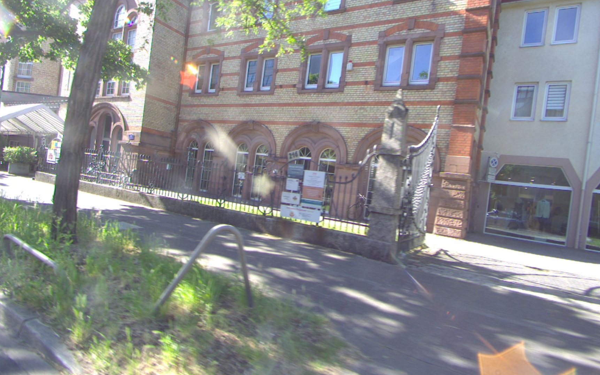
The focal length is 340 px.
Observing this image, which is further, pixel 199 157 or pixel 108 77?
pixel 199 157

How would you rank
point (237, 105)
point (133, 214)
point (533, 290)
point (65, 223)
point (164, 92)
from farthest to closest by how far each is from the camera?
point (164, 92), point (237, 105), point (133, 214), point (533, 290), point (65, 223)

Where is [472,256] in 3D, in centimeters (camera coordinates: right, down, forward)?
(415, 160, 820)

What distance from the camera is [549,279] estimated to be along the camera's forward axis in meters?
6.60

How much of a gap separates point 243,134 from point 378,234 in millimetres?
11434

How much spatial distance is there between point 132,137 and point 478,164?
1627 cm

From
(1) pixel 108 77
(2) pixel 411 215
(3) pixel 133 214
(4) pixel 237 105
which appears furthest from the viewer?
(4) pixel 237 105

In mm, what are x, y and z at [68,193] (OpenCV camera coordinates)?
(-3154, 75, 4707)

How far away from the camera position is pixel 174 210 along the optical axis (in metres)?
9.47

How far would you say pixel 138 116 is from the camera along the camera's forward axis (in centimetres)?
1730

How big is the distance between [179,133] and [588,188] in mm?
18770

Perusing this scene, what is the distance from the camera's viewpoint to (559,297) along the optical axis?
515cm

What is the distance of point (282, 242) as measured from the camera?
7135 mm

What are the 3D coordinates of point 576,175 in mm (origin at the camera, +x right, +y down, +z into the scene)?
(10914, -472, 13458)

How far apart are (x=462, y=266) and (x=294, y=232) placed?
3.44 meters

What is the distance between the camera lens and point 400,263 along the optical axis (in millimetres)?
6391

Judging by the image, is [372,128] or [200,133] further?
[200,133]

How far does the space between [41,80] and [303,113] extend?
2294 centimetres

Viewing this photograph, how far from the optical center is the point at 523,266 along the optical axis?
779 centimetres

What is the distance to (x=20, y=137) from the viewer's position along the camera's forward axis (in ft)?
84.0

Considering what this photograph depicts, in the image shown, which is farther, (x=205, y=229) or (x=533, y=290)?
(x=205, y=229)

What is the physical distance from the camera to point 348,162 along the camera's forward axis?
526 inches

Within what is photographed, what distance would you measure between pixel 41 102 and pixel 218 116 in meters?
13.1
